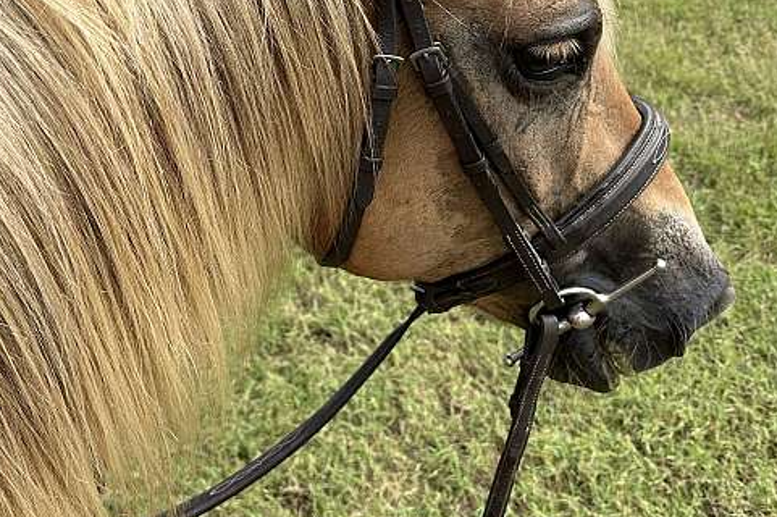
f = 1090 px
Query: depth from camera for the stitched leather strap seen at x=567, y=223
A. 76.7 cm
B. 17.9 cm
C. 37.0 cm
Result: A.
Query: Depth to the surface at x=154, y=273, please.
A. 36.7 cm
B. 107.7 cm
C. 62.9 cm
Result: C.
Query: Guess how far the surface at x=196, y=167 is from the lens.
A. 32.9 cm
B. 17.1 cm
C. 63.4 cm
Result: C.
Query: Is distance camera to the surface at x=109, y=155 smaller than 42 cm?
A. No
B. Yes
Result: A.
